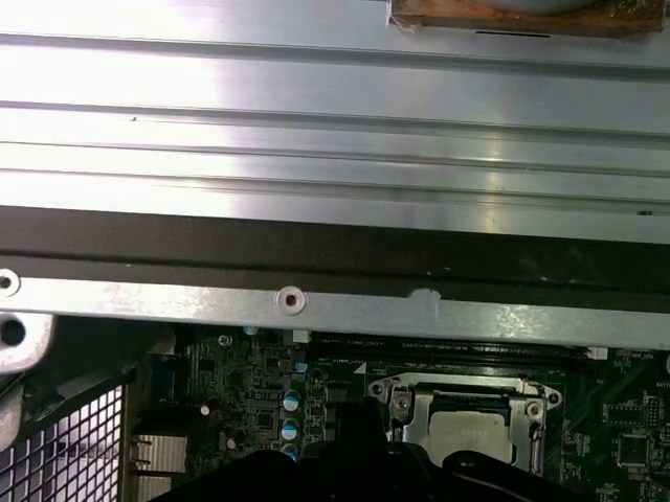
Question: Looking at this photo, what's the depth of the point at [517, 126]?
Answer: The distance between the lens and the point at [517, 126] is 0.244 m.

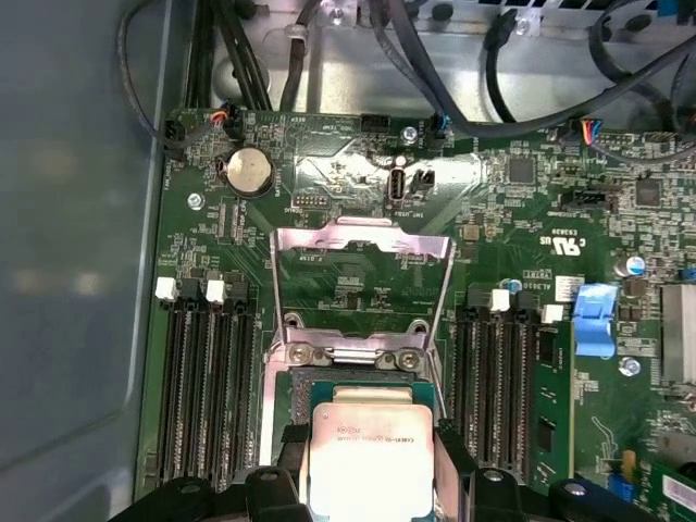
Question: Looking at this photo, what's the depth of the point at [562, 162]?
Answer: The distance between the lens and the point at [562, 162] is 0.196 m.

